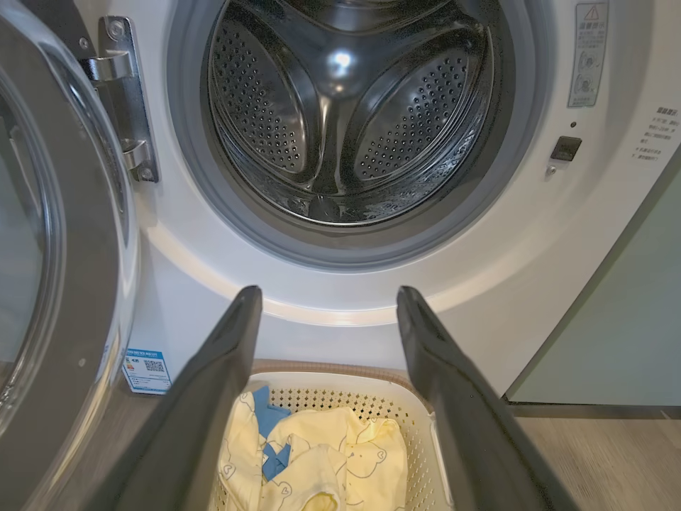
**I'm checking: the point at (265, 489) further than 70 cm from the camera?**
No

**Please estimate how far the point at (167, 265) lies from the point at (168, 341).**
13.9 cm

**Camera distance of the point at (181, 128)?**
31.1 cm

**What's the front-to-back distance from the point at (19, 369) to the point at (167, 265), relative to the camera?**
15.9 cm

